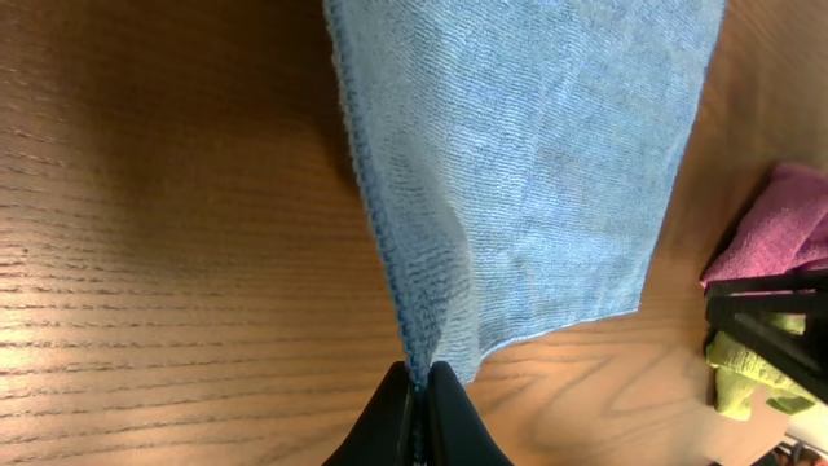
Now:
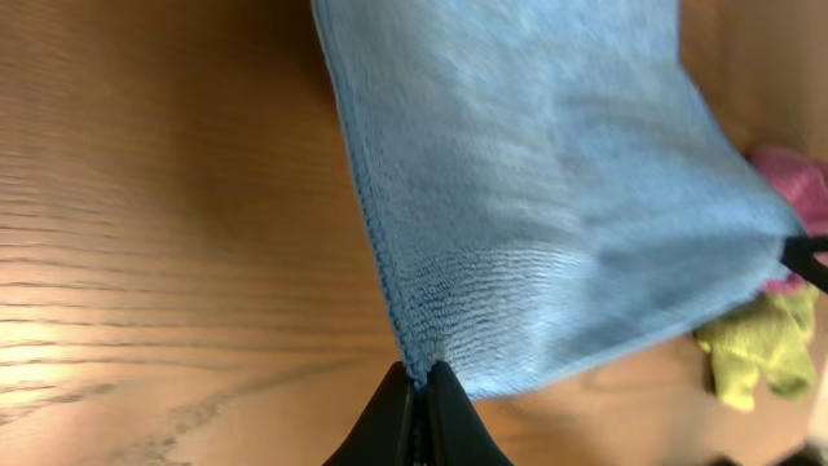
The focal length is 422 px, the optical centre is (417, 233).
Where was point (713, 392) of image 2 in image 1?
[715, 407]
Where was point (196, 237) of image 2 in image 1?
[218, 298]
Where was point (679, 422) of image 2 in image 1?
[682, 437]
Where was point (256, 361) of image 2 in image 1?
[281, 427]
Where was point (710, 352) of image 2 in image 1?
[716, 369]
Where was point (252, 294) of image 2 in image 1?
[280, 355]
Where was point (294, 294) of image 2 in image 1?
[325, 351]
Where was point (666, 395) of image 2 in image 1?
[674, 413]
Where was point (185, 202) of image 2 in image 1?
[206, 259]
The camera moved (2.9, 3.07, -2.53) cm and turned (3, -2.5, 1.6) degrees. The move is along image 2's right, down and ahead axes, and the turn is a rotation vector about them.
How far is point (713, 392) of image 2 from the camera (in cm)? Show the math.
In image 1: (715, 407)
Lens distortion: small
Corrected for the turn = (715, 407) rotated by (-3, 2.5, -1.6) degrees = (756, 431)
Disparity in x = 756 − 713 = 43 px
Pixels from centre = 756 − 417 = 339 px
Depth = (focal length × move right − pixels from centre × move ahead) ÷ disparity = (422 × 2.9 − 339 × (-2.53)) ÷ 43 = (1223.8 − (-857.67)) ÷ 43 = 2081.47 ÷ 43 = 48.4 cm
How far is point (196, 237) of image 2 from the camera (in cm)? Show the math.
In image 1: (218, 298)
Lens distortion: small
Corrected for the turn = (218, 298) rotated by (-3, 2.5, -1.6) degrees = (240, 325)
Disparity in y = 325 − 237 = 88 px
Pixels from centre = 325 − 233 = 92 px
Depth = (focal length × move down − pixels from centre × move ahead) ÷ disparity = (422 × 3.07 − 92 × (-2.53)) ÷ 88 = (1295.54 − (-232.76)) ÷ 88 = 1528.3 ÷ 88 = 17.4 cm
